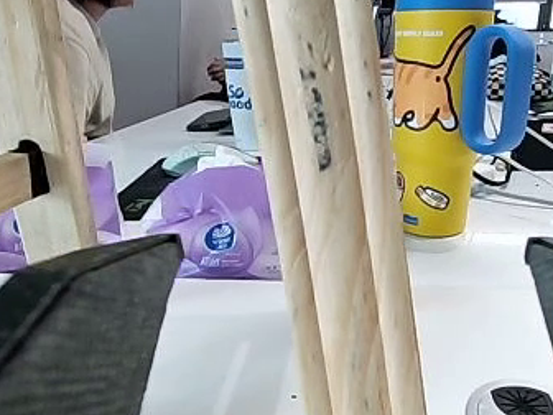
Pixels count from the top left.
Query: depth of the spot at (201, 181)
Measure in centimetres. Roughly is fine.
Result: about 40 cm
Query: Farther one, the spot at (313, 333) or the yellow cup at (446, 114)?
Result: the yellow cup at (446, 114)
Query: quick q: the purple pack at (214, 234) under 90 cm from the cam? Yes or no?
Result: yes
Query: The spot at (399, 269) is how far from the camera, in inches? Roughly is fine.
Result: about 5 in
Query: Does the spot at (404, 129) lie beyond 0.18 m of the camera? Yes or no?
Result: yes
